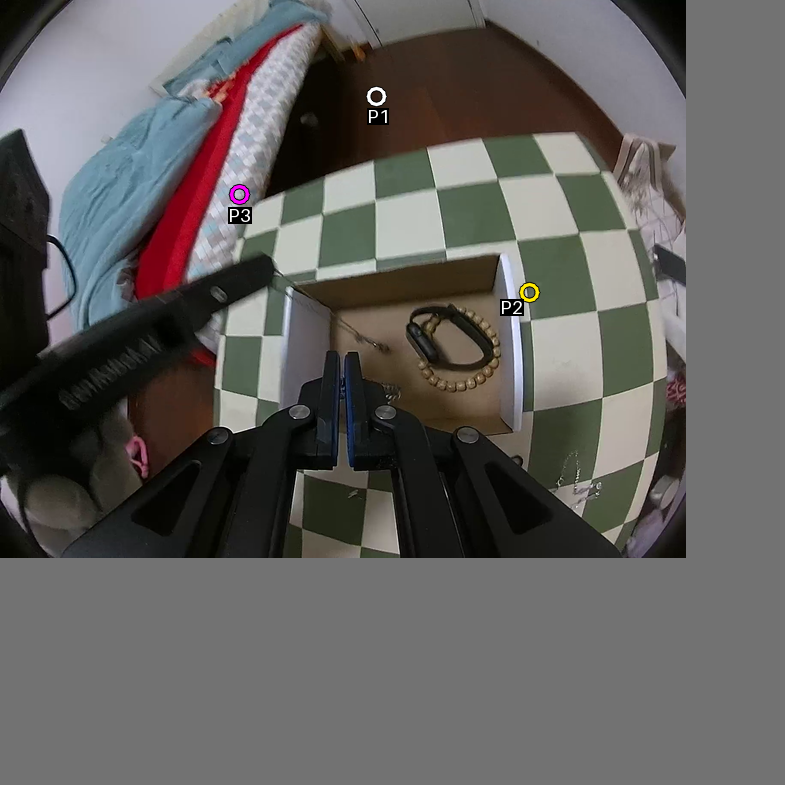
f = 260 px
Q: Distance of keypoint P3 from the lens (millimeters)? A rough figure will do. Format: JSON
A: {"result_mm": 487}
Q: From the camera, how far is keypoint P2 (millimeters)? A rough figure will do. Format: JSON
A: {"result_mm": 198}
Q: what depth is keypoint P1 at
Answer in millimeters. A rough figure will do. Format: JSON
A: {"result_mm": 1093}
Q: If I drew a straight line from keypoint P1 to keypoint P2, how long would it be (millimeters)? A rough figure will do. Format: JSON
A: {"result_mm": 1350}
